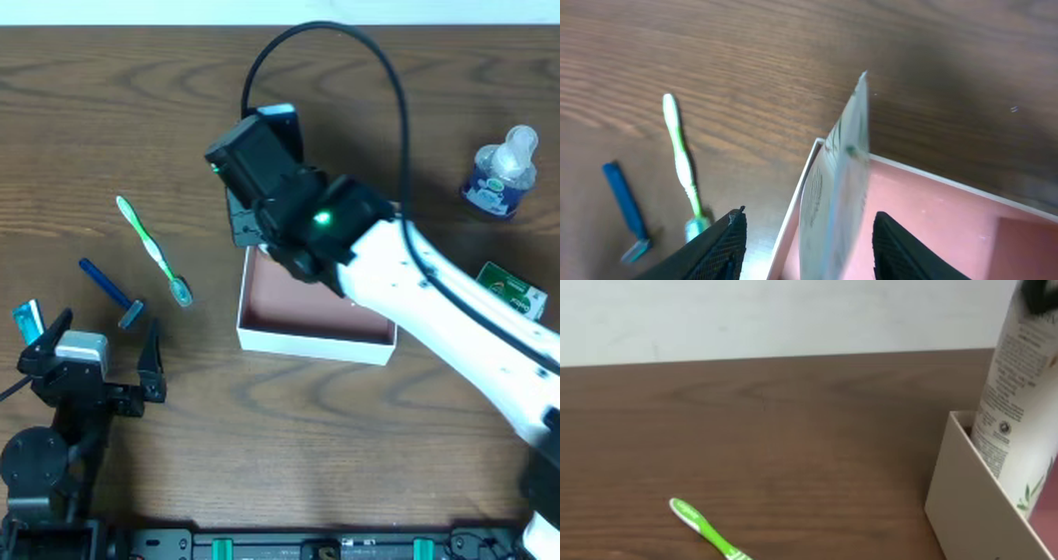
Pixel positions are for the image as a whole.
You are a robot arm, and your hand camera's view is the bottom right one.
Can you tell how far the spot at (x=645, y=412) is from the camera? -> It's about 47.3 cm away.
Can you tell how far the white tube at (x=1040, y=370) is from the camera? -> It's about 24.7 cm away.
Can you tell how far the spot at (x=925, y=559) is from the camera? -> It's about 32.1 cm away.
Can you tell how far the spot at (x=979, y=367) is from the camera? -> It's about 62.3 cm away.
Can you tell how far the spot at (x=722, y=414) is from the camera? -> It's about 47.7 cm away.
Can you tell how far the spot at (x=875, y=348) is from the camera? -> It's about 64.2 cm away.
